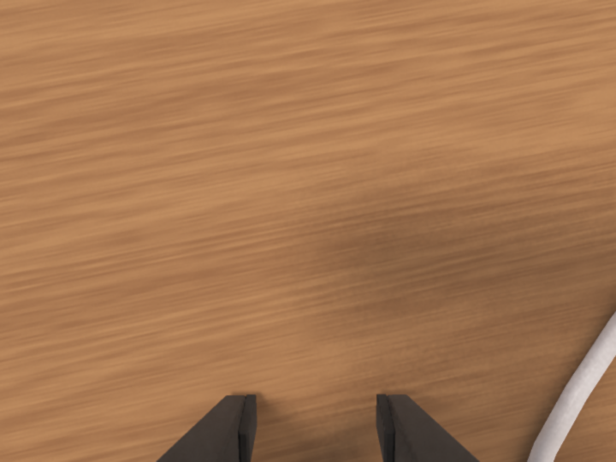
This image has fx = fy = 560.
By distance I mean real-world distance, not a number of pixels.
Tell me how far it is between pixel (177,69) and pixel (143,392).
Approx. 68 mm.
How long would a straight line from pixel (550,14) to pixel (419,360) be?
Approx. 82 mm.
Tell me how far it is between pixel (497,246) and pixel (524,382).
Approx. 31 mm.
Give the depth of pixel (497,246) relative to the camera.
Approx. 123 mm.
